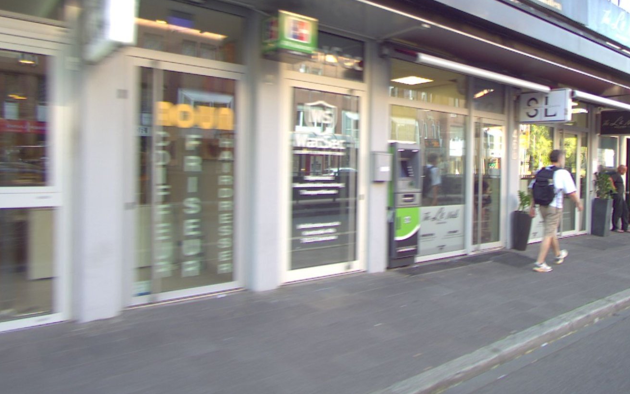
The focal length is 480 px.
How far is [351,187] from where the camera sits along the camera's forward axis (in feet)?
20.3

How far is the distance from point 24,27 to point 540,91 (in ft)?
23.8

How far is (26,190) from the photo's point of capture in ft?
13.7

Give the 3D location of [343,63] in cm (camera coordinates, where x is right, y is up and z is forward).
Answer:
(37, 163, 597)

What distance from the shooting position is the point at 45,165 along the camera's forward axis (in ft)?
14.6

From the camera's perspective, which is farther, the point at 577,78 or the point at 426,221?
the point at 577,78

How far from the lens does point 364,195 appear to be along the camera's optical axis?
245 inches

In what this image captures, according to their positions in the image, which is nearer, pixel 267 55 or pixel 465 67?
pixel 267 55

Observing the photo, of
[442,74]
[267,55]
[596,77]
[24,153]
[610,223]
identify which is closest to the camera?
[24,153]

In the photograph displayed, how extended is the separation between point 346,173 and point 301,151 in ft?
2.38

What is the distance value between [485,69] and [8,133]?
18.2ft

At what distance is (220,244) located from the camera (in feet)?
20.6

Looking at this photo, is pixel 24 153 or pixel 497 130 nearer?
pixel 24 153

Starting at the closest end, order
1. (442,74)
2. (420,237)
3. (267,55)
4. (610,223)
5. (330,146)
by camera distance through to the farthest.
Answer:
(267,55)
(330,146)
(420,237)
(442,74)
(610,223)

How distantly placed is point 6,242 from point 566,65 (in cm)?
839

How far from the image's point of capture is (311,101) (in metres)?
5.75

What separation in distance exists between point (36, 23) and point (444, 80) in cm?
600

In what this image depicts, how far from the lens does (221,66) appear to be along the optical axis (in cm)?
511

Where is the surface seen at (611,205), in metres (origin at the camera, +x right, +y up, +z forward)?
(6.55, -0.19, 9.98)

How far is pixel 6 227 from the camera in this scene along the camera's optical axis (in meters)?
6.29

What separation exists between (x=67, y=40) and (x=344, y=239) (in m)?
3.73

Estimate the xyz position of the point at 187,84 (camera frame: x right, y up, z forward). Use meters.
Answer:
(-1.68, 1.44, 6.51)

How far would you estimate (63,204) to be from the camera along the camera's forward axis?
4.34 metres
